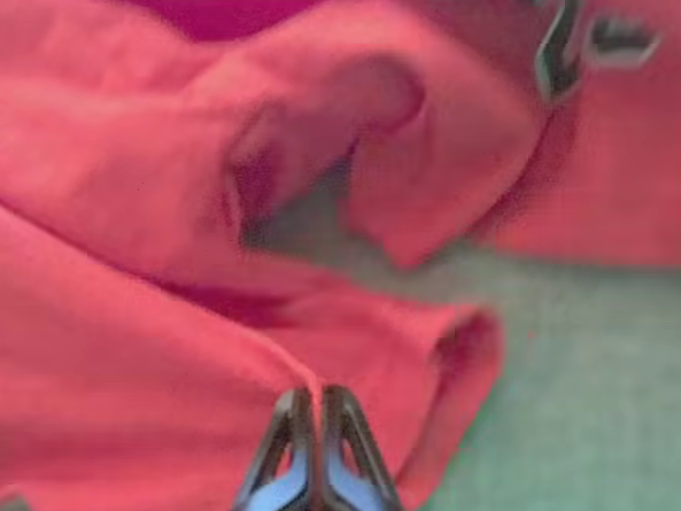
Guess how far point column 417, row 333 is from the lens. No need to be exact. Tell me briefly.
It's about 5 inches away.
So which is further, point column 603, row 458 or point column 90, row 91? Tell me briefly.
Point column 90, row 91 is the farther one.
Which is nearest the camera out of point column 676, row 84 and point column 271, row 194? Tell me briefly.
Closer: point column 676, row 84
How far from the camera would you say point column 361, row 171 is? No need to be exact. Tell me briefly.
Roughly 6 inches from the viewpoint.
